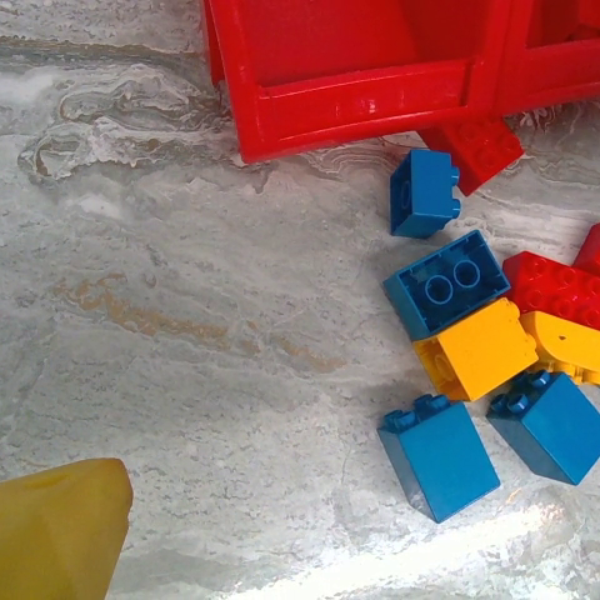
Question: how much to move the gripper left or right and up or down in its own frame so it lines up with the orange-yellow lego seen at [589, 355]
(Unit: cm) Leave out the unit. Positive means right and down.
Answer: 9.9, 4.6

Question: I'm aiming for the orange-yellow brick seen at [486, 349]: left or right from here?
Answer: right

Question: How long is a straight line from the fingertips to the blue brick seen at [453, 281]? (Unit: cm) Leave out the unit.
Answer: 14.2

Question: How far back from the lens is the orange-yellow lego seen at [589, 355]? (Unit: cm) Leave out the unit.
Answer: 22.2

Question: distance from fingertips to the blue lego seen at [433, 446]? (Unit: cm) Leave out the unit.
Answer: 10.9

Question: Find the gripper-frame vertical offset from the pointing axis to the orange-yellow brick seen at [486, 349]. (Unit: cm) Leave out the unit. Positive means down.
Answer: 3.7

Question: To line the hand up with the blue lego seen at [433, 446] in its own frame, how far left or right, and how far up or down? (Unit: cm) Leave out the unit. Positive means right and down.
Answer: 2.5, 6.6

